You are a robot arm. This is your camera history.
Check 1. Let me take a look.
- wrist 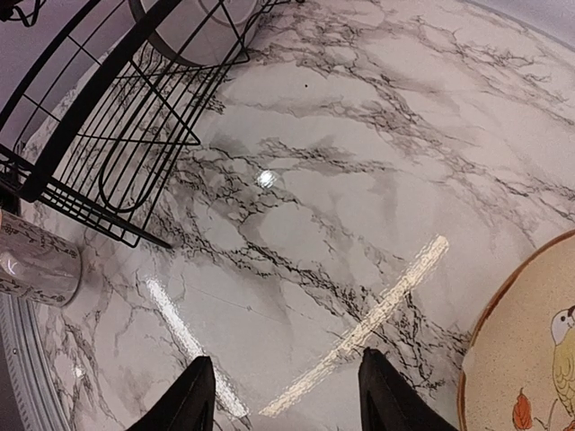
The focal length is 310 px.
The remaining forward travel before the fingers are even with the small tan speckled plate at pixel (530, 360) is 2 centimeters.
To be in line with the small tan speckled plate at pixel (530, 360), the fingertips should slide 15 centimeters to the right.
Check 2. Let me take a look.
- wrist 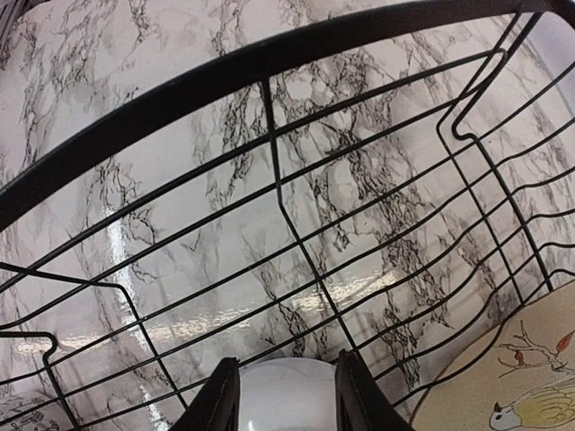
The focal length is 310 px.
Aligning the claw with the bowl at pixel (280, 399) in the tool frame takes 0 centimeters to the left and 11 centimeters down.
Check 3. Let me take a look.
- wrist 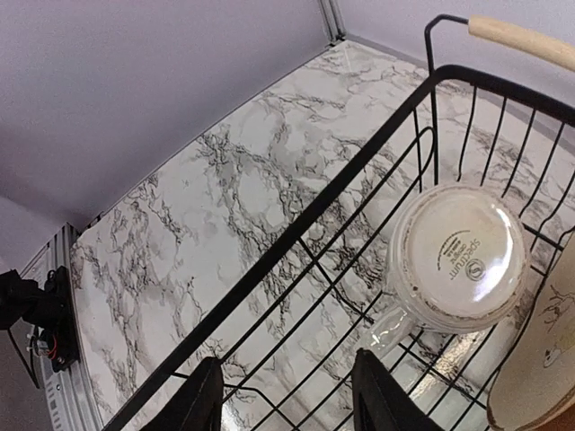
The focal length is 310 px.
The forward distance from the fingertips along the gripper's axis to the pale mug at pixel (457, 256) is 6 centimeters.
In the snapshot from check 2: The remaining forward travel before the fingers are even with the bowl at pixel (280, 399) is 5 centimeters.
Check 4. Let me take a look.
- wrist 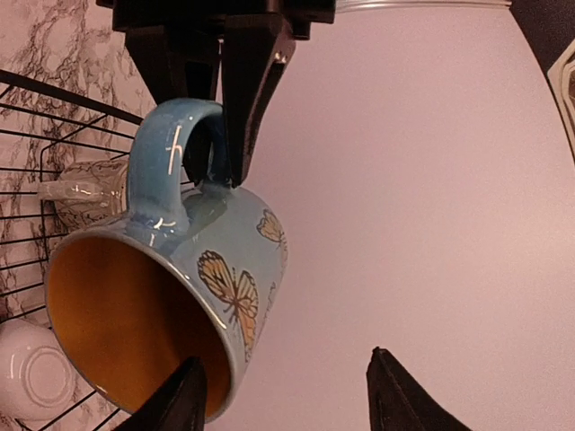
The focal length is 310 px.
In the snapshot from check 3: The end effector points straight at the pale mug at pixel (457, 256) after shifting 9 centimeters to the right and 0 centimeters up.
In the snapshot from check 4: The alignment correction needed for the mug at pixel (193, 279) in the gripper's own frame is 3 centimeters to the left and 4 centimeters up.
